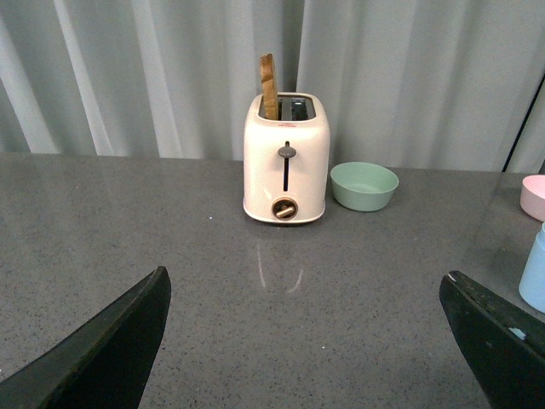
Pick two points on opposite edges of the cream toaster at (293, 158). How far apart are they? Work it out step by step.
Physical span ≈ 12.3 cm
Endpoints: (243, 158), (328, 158)
Span in pixels = 328 - 243 = 85 px
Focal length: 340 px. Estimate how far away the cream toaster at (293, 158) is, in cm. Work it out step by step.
Depth = focal length * physical span / span in pixels = 340 * 12.3 / 85 = 49.2 cm
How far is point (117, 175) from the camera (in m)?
0.713
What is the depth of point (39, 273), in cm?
45.3
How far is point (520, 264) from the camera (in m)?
0.483
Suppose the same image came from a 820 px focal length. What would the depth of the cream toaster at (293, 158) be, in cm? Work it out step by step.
Depth = focal length * physical span / span in pixels = 820 * 12.3 / 85 = 118.7 cm
